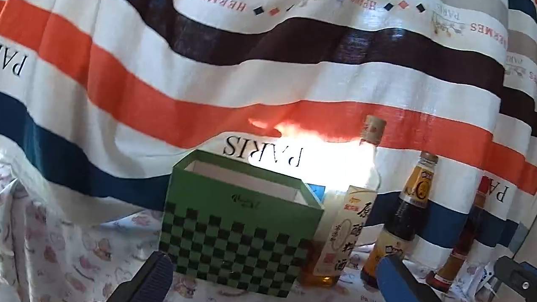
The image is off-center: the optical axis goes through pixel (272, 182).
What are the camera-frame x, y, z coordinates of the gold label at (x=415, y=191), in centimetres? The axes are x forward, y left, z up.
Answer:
(36.4, -22.6, -1.7)
